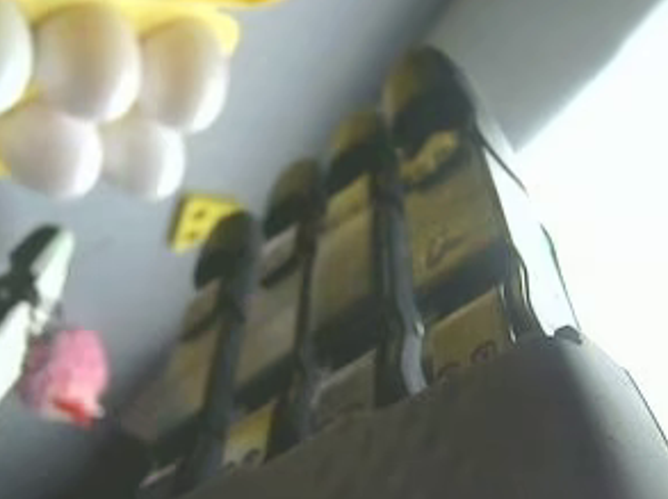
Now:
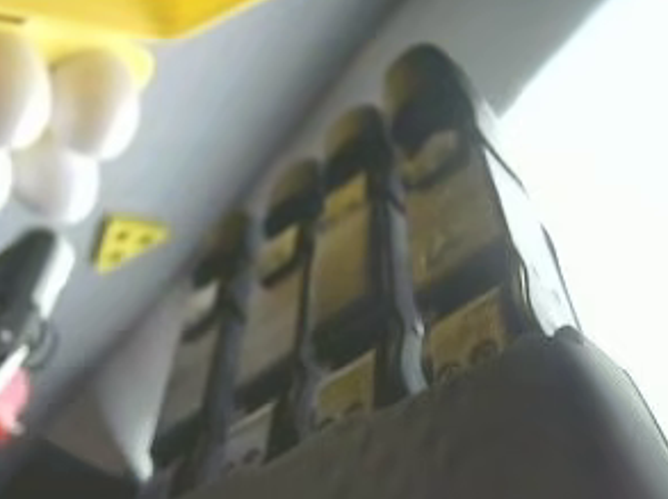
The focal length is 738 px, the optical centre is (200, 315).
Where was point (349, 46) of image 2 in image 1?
[431, 8]
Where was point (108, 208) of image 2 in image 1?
[187, 185]
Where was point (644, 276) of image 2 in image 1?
out of view
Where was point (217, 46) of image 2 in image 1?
[298, 13]
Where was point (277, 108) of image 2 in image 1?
[355, 76]
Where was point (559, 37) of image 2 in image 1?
out of view
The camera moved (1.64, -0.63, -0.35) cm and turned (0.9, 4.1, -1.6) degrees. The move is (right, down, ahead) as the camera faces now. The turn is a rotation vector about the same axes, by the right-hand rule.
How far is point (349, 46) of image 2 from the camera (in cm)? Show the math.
Match in image 1: (431, 8)
Lens distortion: small
Corrected for the turn = (431, 8) rotated by (-0.9, -4.1, 1.6) degrees = (381, 33)
Parallax in x = 381 - 349 = 32 px
Pixels from centre = 381 - 200 = 181 px
Depth = (focal length · move right - pixels from centre · move ahead) / parallax = (738 · 1.64 - 181 · (-0.35)) / 32 = (1210.32 - (-63.35)) / 32 = 1273.67 / 32 = 39.8 cm
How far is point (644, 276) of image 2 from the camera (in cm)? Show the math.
Match in image 1: out of view, so can't triangulate
Depth by eye ≈ 34.9 cm
